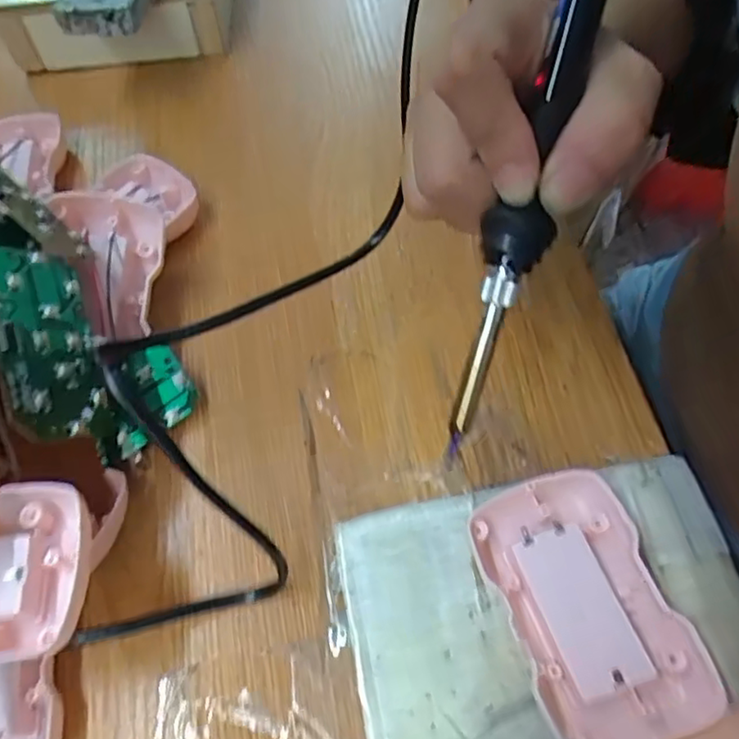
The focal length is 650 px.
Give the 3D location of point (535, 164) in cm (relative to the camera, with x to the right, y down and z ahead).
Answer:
(4.9, -6.1, 20.0)

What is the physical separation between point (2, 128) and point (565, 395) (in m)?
0.34

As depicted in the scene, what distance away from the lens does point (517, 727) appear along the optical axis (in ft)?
0.70

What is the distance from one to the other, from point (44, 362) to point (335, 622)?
0.14m

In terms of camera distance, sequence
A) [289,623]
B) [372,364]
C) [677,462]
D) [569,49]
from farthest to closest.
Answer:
1. [372,364]
2. [677,462]
3. [289,623]
4. [569,49]

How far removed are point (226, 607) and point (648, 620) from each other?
0.15 m

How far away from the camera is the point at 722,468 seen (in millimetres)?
350

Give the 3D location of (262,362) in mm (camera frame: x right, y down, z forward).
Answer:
(-50, -3, 294)

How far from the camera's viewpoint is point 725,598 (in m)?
0.23

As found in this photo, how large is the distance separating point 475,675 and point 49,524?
0.16m

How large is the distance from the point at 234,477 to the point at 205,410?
0.03 m

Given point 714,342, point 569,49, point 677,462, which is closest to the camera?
point 569,49

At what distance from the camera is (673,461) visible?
26.0 centimetres

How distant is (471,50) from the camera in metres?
0.18

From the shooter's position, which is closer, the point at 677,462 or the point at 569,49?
the point at 569,49

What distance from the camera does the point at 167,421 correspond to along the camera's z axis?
275mm

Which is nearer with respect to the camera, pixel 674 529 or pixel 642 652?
pixel 642 652

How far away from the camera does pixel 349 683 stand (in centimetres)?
22.2

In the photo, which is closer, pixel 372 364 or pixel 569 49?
pixel 569 49

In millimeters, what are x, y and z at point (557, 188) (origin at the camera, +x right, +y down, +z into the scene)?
(56, -54, 201)

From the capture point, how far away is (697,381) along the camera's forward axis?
35.0 centimetres

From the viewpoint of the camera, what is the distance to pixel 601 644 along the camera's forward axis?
21.2 cm

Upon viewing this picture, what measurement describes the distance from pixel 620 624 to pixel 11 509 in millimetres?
208
